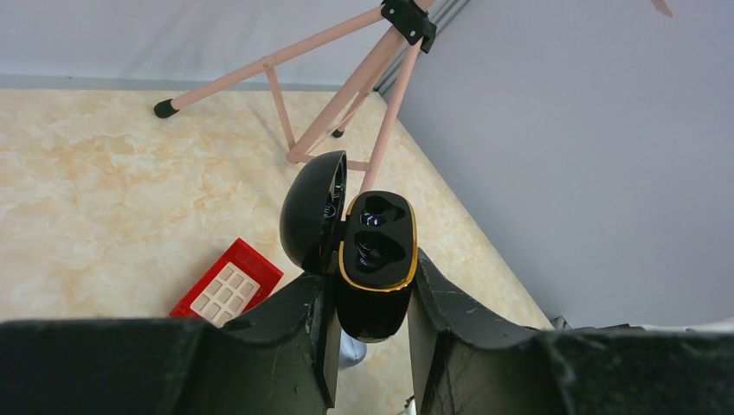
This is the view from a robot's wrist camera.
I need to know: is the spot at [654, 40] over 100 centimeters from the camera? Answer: no
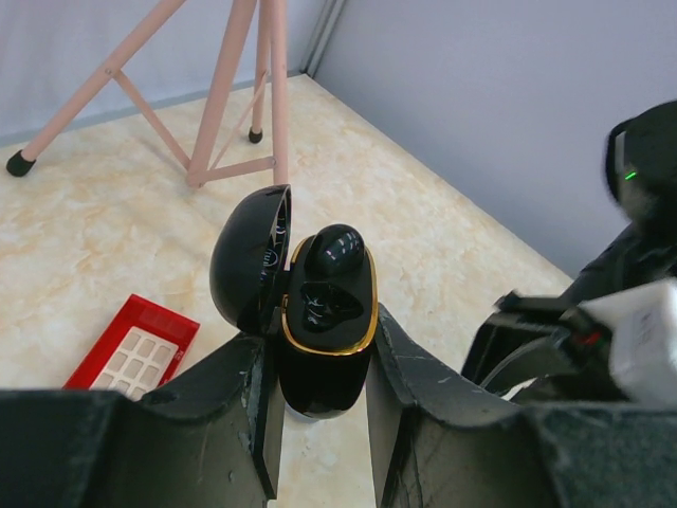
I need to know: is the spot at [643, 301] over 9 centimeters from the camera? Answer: yes
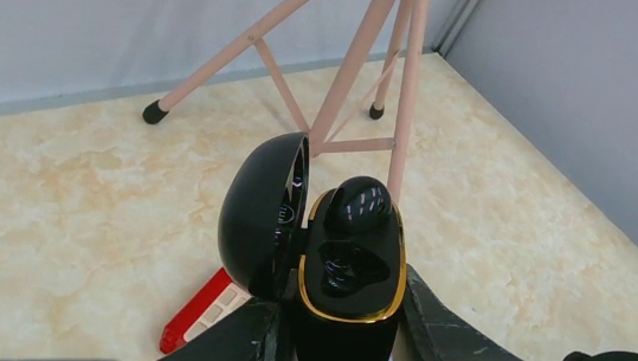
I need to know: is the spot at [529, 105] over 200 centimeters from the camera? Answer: no
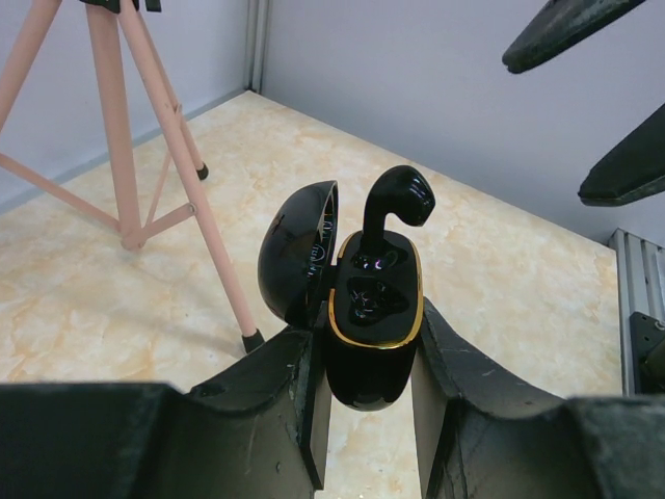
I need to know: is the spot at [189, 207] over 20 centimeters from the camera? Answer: yes
